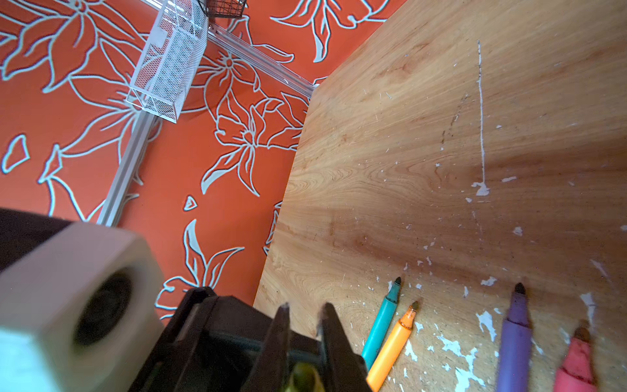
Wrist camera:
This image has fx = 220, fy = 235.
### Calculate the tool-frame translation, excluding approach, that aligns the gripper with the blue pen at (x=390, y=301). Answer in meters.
Right: 0.097 m, down: 0.127 m

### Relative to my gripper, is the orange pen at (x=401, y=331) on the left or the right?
Right

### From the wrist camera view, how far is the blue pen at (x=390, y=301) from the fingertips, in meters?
~0.190 m

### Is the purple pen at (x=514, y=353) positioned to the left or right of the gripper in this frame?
Right

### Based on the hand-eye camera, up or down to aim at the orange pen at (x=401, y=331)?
Down

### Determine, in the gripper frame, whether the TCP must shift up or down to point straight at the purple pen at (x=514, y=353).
Down

